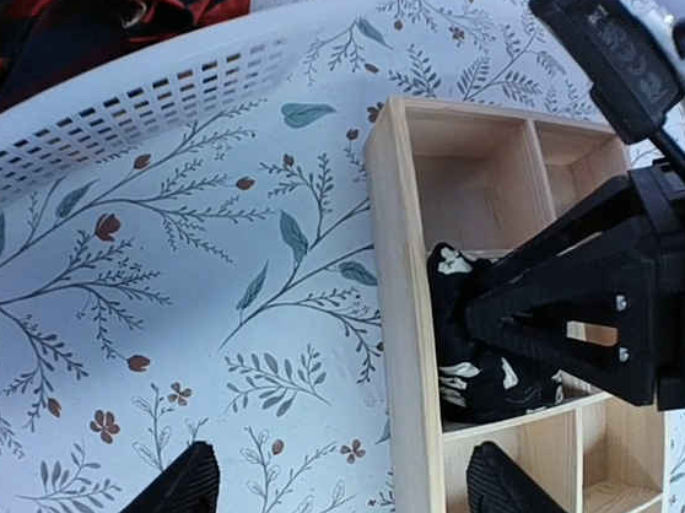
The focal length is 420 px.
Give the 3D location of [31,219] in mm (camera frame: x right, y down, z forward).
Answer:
(-178, -21, 194)

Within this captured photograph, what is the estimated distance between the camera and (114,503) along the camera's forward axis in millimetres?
170

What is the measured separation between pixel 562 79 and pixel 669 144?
0.782 ft

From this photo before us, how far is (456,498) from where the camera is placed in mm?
202

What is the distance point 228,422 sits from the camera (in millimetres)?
193

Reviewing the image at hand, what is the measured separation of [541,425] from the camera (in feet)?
0.63

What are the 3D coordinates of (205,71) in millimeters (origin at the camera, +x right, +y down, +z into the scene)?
(-56, -76, 154)

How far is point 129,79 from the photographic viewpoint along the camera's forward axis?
0.373ft

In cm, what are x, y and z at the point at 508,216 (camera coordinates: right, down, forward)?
(9.6, -2.3, 22.8)

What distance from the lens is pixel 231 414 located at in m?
0.19

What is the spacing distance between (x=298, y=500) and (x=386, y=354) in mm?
90

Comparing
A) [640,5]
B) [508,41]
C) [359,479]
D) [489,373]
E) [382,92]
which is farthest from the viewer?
[640,5]

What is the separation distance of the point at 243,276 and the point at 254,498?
116 millimetres

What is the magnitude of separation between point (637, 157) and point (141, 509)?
389 mm

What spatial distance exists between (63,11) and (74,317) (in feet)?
0.49

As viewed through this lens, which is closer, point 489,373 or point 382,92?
point 489,373

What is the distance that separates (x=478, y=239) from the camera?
23.8cm

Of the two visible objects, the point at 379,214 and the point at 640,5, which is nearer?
the point at 379,214

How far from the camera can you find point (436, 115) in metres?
0.19

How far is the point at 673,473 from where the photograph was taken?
232 millimetres

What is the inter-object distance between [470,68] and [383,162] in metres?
0.14

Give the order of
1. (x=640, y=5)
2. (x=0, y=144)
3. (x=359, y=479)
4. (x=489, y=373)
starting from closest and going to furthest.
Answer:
(x=0, y=144)
(x=489, y=373)
(x=359, y=479)
(x=640, y=5)
